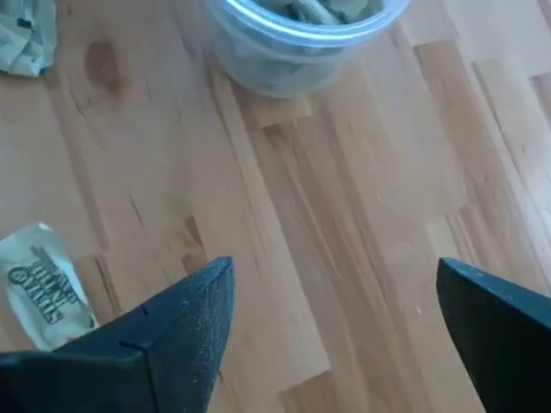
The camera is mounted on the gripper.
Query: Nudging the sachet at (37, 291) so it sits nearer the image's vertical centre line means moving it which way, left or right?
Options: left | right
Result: right
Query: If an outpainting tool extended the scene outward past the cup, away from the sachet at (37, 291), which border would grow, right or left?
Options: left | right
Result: right
